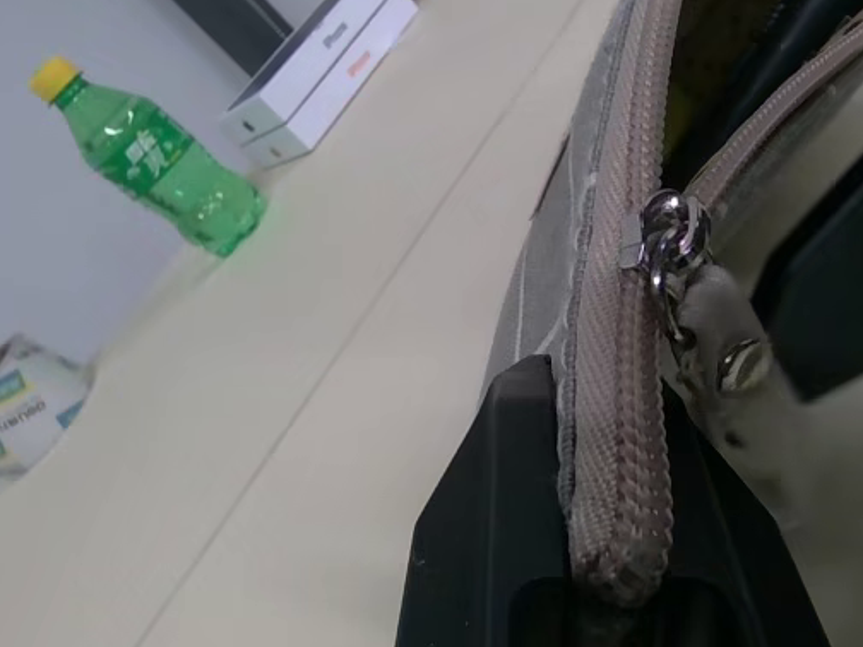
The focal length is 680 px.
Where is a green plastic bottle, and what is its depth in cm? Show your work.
Location: (127, 137)
Endpoints: (119, 186), (169, 119)
Span in the image = sqrt((169 - 119)**2 + (186 - 119)**2) = 84 px
Physical span ~ 5.6 cm
Depth = focal length * physical span / span in the image = 680 * 5.6 / 84 = 45.3 cm
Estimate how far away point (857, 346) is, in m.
0.105
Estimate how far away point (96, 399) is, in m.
0.474
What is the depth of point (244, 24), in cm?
84.4
